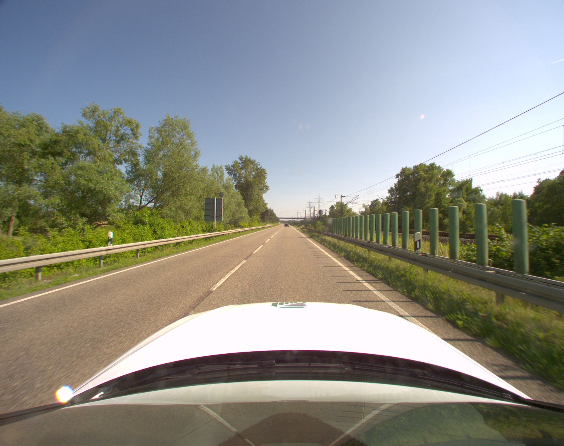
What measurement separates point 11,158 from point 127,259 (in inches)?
654

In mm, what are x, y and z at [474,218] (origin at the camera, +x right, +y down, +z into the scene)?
(3741, -74, 4197)

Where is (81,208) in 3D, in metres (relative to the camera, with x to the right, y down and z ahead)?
(-14.19, -0.92, 14.62)

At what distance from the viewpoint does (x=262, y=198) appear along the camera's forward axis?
214ft

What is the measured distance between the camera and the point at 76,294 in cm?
470

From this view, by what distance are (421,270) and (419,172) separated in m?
81.5

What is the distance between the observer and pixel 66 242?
871cm

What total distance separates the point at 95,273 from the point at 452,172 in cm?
9269

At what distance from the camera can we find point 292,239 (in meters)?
19.7

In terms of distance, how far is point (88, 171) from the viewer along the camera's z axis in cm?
1440

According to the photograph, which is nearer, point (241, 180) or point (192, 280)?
point (192, 280)

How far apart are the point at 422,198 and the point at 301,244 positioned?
58376 millimetres

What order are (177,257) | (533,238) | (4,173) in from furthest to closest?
(4,173) → (177,257) → (533,238)

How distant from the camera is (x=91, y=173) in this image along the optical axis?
1453 centimetres

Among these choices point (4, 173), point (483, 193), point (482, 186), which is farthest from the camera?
point (482, 186)

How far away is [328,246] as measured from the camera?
1310 centimetres

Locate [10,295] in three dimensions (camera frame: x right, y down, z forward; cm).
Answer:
(-617, 163, 473)

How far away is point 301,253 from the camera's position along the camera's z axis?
10561 millimetres

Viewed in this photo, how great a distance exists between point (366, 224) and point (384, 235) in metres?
2.07

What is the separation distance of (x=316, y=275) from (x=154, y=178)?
1807 centimetres

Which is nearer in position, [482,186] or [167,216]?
[167,216]

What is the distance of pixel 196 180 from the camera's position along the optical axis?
21735 mm

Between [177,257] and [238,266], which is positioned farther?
[177,257]
